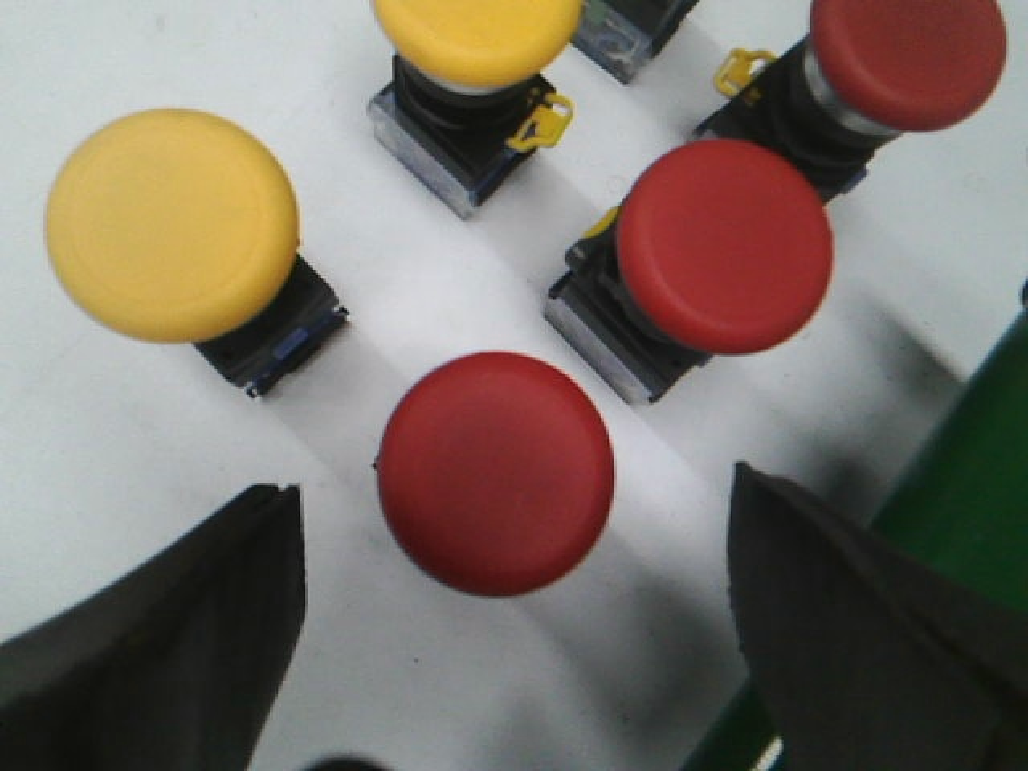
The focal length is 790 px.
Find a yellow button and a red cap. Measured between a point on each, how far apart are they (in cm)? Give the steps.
Yellow button: pixel (172, 220), depth ≈ 12.4 cm
Red cap: pixel (493, 456), depth ≈ 12.4 cm
Gap in the image plane ≈ 6.3 cm
Depth gap = 12.4 − 12.4 = 0.0 cm
Distance = √(gap in the image plane² + depth gap²) = √(6.3² + 0.0²) = 6.3 cm
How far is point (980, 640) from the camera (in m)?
0.071
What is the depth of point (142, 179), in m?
0.125
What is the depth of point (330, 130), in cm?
20.9
